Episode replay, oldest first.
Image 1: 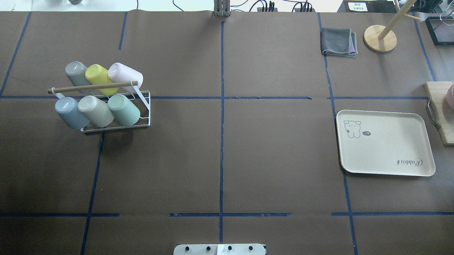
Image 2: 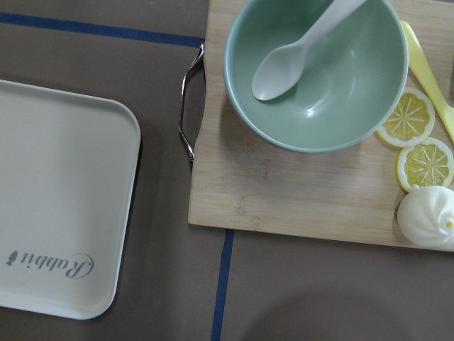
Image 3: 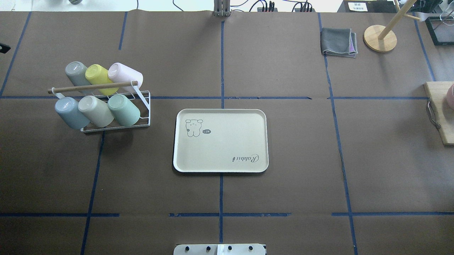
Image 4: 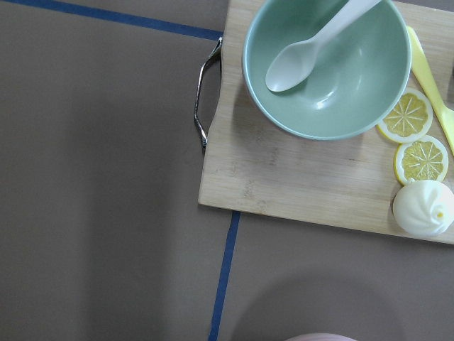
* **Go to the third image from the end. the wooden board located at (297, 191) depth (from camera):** 33 cm.
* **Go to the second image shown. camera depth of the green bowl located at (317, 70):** 29 cm.
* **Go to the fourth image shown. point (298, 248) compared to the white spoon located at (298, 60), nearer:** The white spoon located at (298, 60).
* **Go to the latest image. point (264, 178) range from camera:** 35 cm.
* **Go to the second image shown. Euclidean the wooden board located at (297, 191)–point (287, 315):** 13 cm.
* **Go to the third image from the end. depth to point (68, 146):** 33 cm.
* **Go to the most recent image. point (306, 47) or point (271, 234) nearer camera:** Point (306, 47).
